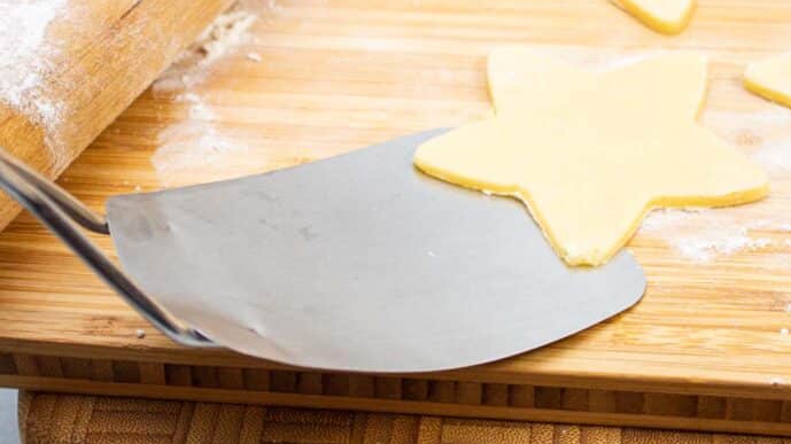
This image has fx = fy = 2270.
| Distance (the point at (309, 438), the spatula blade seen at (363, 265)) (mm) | 41 |
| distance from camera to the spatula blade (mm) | 517 |
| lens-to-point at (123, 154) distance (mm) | 562 |
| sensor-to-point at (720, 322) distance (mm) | 511 |
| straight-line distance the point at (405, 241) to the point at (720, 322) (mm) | 75 |
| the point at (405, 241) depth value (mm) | 525 |
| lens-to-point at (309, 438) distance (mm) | 518 |
